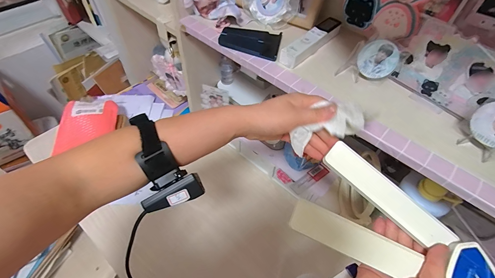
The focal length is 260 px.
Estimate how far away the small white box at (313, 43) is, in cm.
45.7
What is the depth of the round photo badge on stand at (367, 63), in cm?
40.1
